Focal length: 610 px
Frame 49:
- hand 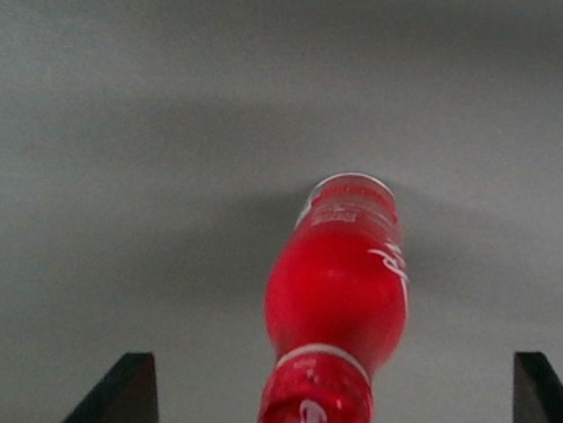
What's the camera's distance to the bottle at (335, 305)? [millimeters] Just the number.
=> 180
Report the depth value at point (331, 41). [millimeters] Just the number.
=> 300
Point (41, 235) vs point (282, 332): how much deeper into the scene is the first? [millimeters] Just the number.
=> 165
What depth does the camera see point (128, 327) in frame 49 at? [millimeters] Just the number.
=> 357
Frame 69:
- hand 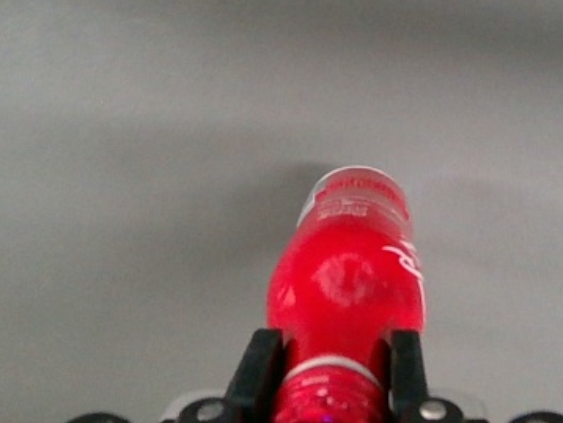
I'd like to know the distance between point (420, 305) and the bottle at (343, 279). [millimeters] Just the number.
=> 27
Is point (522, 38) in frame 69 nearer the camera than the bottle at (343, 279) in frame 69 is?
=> No
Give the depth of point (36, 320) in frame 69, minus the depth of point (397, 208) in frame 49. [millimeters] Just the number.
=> 119
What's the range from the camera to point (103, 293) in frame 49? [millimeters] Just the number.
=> 354
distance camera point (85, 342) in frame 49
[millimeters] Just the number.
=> 363
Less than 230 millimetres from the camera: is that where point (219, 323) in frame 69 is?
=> No
